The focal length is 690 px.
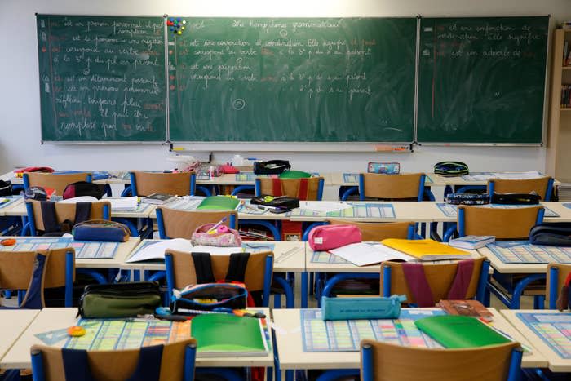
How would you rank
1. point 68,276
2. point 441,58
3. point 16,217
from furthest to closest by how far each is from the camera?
point 441,58, point 16,217, point 68,276

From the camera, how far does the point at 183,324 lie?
8.28 ft

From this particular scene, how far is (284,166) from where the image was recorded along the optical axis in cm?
659

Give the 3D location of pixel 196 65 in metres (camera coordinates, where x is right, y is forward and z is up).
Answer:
(-0.95, 7.46, 1.34)

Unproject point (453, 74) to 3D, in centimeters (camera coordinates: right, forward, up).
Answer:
(180, 744, 124)

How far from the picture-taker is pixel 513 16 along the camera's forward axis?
7324 mm

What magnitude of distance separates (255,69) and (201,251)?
4.47 metres

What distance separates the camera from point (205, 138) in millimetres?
7566

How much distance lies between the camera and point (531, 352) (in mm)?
2330

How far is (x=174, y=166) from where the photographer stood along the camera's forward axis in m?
7.44

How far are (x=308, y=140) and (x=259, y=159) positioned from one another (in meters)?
0.57

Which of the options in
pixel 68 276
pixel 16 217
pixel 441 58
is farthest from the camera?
pixel 441 58

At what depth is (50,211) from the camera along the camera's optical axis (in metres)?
4.30

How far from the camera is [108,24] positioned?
7402 mm

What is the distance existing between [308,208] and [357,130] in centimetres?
301

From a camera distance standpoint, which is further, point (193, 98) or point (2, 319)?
point (193, 98)

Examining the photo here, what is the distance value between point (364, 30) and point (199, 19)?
175 centimetres

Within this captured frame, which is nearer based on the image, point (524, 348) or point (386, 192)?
point (524, 348)

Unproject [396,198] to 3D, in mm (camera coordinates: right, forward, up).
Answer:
(904, 5676, -67)

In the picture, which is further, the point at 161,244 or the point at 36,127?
the point at 36,127

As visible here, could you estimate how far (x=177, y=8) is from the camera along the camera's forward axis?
7.38 metres

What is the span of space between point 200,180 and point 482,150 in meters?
3.27

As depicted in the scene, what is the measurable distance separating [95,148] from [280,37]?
237 cm
